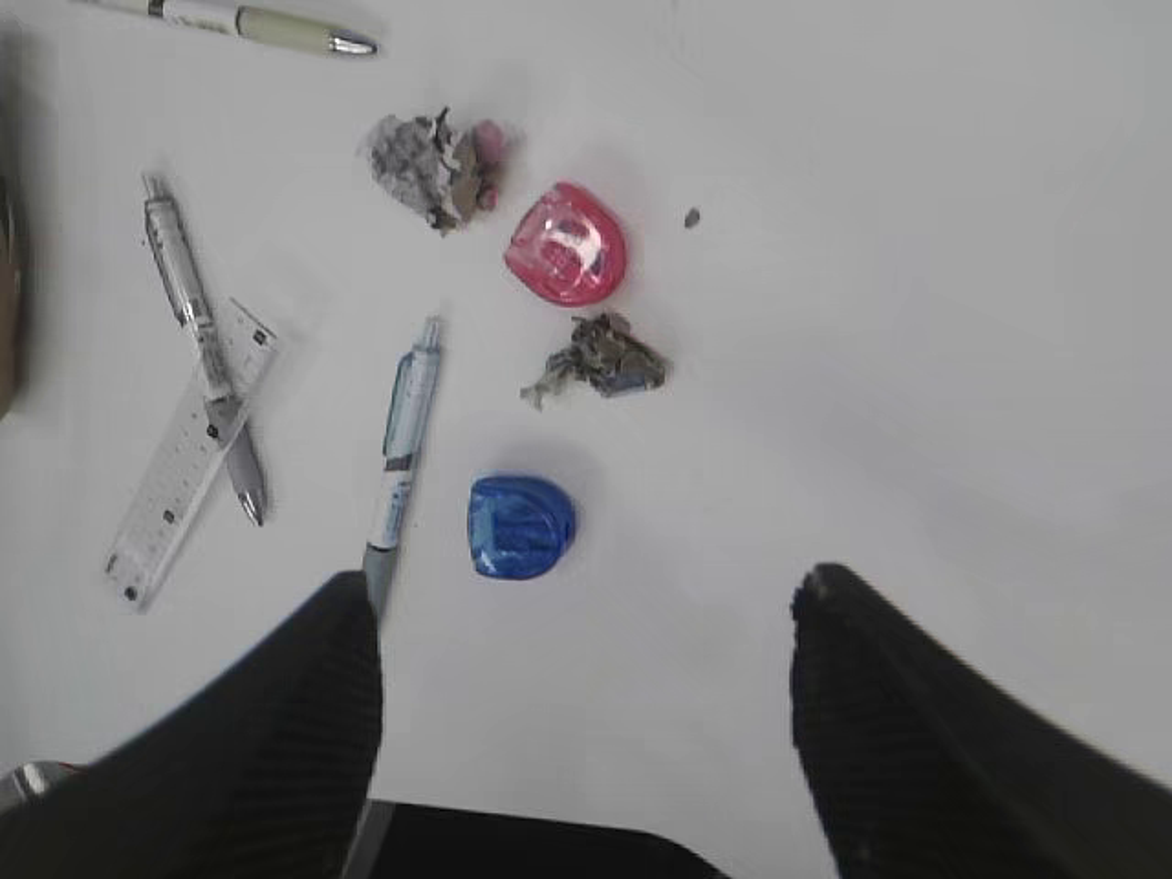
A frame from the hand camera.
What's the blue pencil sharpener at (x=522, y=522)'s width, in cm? 4.0 cm.
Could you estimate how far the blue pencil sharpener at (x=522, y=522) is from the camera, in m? 0.338 m.
